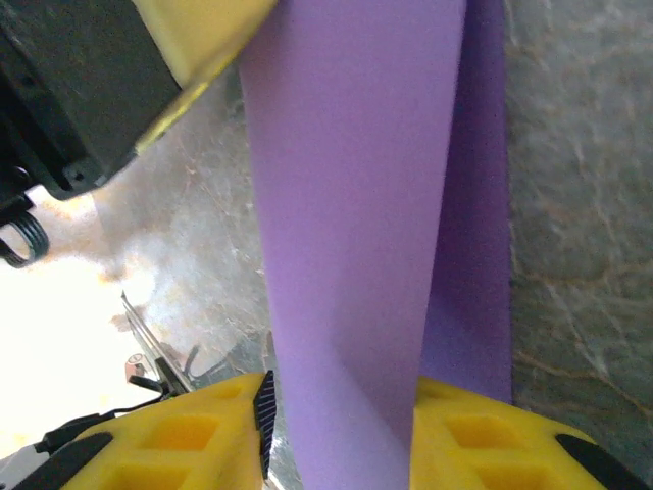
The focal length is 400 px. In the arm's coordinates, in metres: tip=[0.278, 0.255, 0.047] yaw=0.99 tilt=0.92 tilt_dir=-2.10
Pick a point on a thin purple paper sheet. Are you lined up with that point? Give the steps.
Thin purple paper sheet: at (350, 81)
Spot straight below the gripper: (393, 354)
Gap right in the picture ≈ -0.025 m
Gap up in the picture ≈ 0.064 m
Picture right, in the arm's axes = (cos(yaw), sin(yaw)) = (cos(0.99), sin(0.99)) = (0.549, 0.836)
Picture up, in the arm's axes = (-sin(yaw), cos(yaw)) = (-0.836, 0.549)
Move = gap right · picture right + gap up · picture up = -0.025 · (0.549, 0.836) + 0.064 · (-0.836, 0.549) = (-0.067, 0.014) m
Goal = tip + move = (0.278, 0.255) + (-0.067, 0.014) = (0.211, 0.269) m
Distance to move = √((-0.067)² + 0.014²) = 0.068 m
Lined up (within 0.02 m)? 0.068 ≥ 0.02, so no
